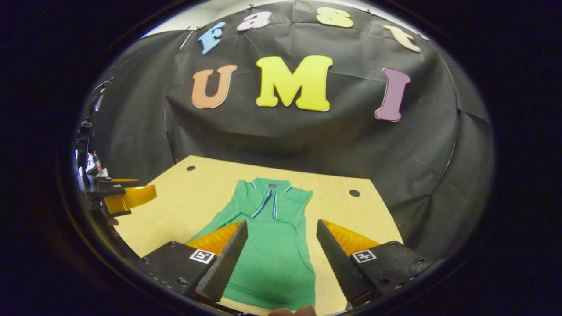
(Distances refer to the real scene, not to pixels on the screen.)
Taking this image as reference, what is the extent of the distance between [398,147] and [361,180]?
11.57 inches

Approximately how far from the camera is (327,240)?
111 millimetres

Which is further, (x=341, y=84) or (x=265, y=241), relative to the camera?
(x=341, y=84)

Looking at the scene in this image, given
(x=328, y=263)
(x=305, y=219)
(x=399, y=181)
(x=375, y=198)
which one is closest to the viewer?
(x=328, y=263)

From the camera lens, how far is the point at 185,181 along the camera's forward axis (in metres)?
0.56

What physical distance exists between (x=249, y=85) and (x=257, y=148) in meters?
0.38

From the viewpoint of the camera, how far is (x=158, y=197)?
43.5 centimetres

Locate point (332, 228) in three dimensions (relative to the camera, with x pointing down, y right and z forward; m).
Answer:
(0.062, 0.052, 0.124)

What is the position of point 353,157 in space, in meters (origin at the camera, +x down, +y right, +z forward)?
(-0.080, 0.377, 0.663)

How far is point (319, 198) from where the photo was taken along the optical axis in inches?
20.57

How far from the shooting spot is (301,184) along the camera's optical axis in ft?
1.99

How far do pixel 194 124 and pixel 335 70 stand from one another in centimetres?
85.8

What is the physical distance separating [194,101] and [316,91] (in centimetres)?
69.7

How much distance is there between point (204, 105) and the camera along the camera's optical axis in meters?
0.67

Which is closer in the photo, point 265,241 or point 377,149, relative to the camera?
point 265,241

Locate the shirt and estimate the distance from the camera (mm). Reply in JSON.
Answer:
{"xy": [267, 250], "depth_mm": 314}

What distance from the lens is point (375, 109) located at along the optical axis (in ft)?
1.63

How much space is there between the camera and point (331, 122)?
0.60 metres
